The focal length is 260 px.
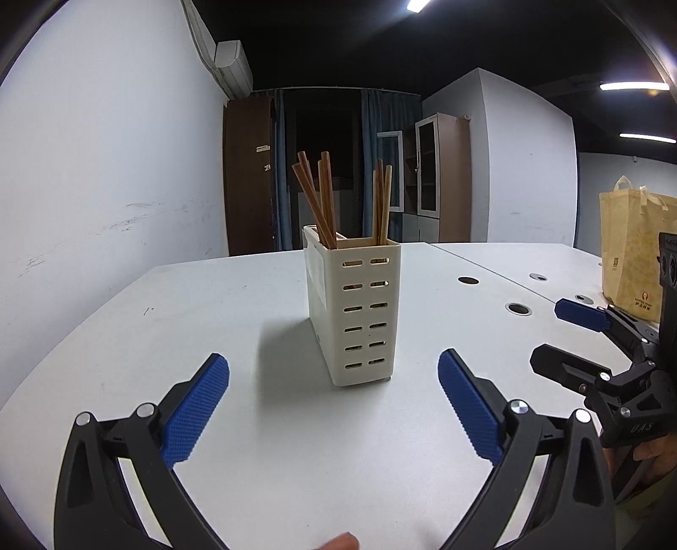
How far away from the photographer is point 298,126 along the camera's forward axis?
312.5cm

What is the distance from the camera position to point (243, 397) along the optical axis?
0.279 metres

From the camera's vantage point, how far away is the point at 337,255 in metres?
0.244

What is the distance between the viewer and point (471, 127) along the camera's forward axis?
203.4cm

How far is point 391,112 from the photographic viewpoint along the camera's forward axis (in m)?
2.951

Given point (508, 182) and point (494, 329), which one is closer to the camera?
point (494, 329)

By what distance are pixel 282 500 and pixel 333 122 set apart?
386.3cm

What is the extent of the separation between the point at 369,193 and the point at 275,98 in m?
1.863

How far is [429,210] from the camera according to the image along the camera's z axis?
8.210 ft

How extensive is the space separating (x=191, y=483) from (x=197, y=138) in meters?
1.983

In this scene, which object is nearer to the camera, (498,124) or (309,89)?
(498,124)

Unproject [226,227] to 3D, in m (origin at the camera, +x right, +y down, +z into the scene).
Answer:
(-1.051, -0.538, 2.303)

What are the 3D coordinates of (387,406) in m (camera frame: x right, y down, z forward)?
(0.057, 0.136, 0.263)

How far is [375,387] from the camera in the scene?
0.297 m

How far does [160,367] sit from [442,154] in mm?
2610

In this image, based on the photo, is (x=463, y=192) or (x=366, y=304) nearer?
(x=366, y=304)

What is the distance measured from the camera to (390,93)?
9.400 feet

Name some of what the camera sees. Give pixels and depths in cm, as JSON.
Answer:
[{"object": "white table", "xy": [212, 322], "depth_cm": 46.4}]
